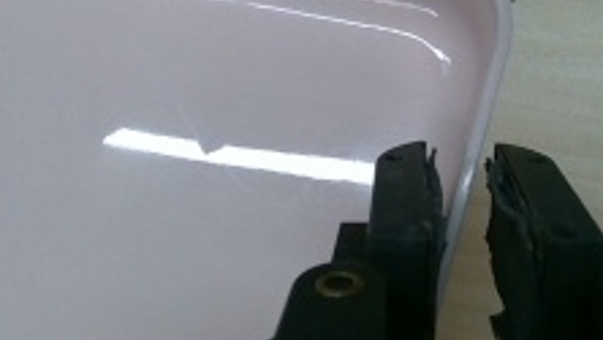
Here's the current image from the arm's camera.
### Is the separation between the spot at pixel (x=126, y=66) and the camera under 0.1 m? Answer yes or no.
No.

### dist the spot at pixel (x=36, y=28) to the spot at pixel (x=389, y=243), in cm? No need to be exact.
15

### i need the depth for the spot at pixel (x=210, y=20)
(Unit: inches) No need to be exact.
7

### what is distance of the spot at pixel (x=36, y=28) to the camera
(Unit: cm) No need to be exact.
18

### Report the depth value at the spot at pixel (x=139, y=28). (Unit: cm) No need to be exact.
18

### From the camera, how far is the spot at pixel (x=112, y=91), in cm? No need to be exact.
18

